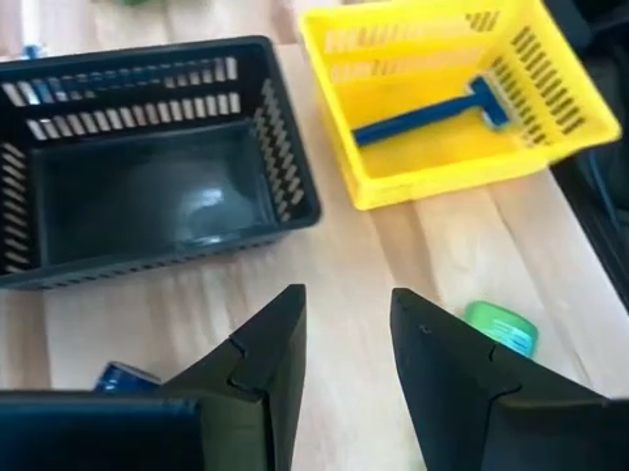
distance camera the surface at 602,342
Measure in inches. It's roughly 10.1 inches from the lens.
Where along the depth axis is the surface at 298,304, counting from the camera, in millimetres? The camera is 94 millimetres from the surface at 298,304.
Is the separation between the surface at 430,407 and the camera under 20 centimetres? yes
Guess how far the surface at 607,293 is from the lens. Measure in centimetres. Somewhere near 27.0 centimetres.
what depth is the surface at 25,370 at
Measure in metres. The camera is 0.206 metres from the surface at 25,370.
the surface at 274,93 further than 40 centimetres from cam no
